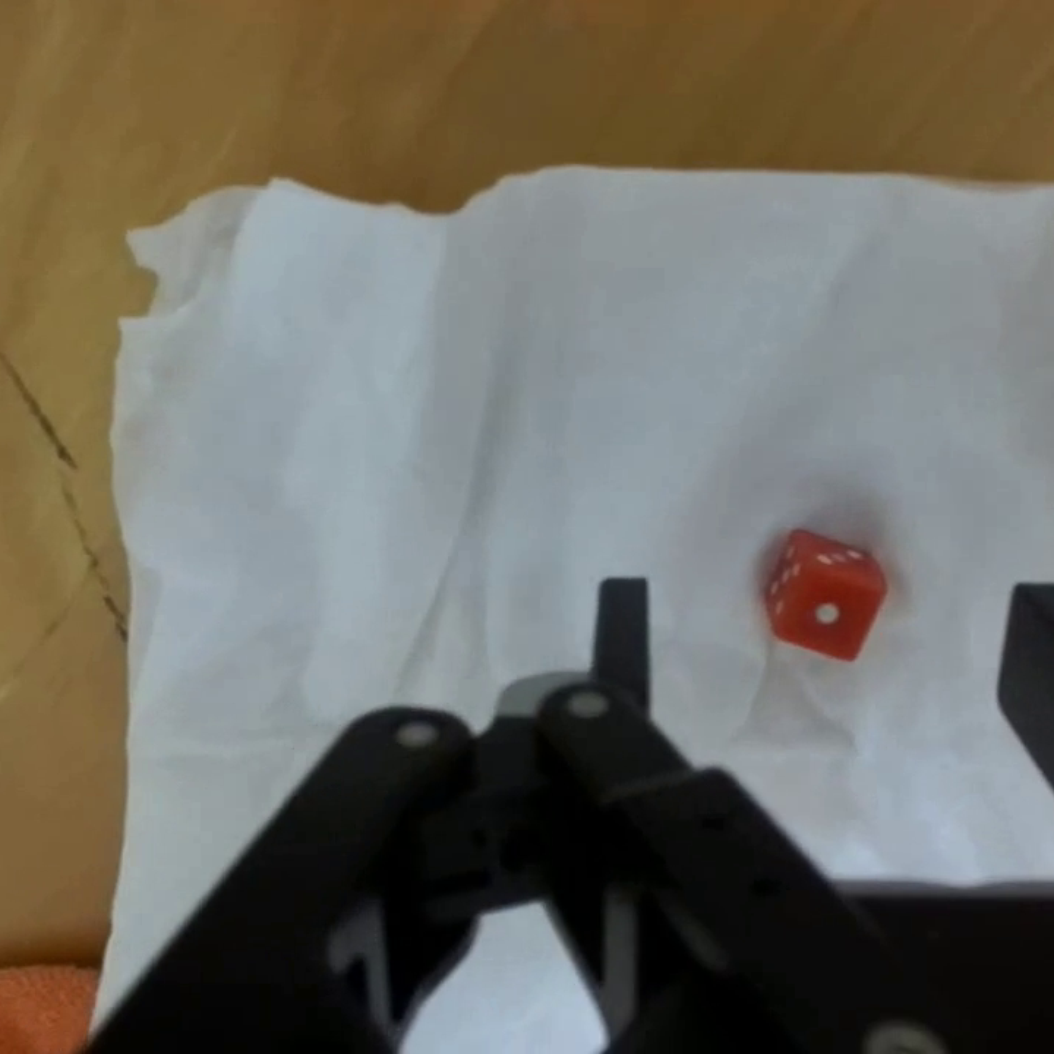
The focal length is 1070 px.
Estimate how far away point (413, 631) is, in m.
0.187
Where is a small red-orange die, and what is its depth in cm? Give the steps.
Position in the image: (823, 595)
Opposite edges: (768, 577), (878, 614)
Apparent size = sqrt((878 - 768)^2 + (614 - 577)^2) = 116 px
Real size ≈ 1.9 cm
Depth = focal length * real size / apparent size = 1070 * 1.9 / 116 = 17.5 cm
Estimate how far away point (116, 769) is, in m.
0.207
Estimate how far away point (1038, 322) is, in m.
0.168
